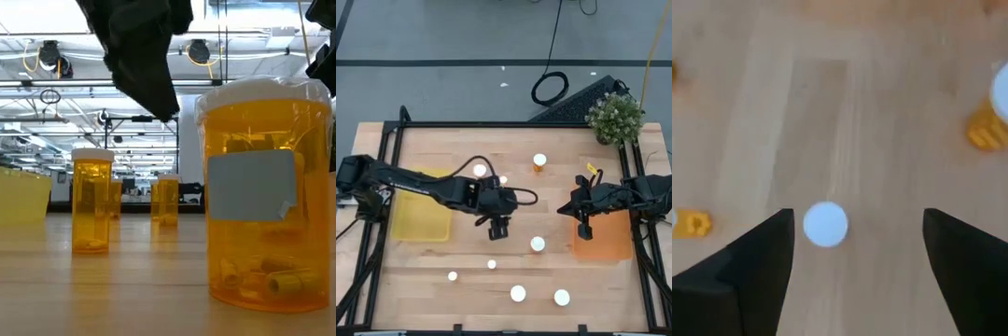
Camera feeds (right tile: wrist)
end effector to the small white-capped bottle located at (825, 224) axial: 0.056 metres
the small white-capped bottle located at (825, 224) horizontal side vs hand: Left
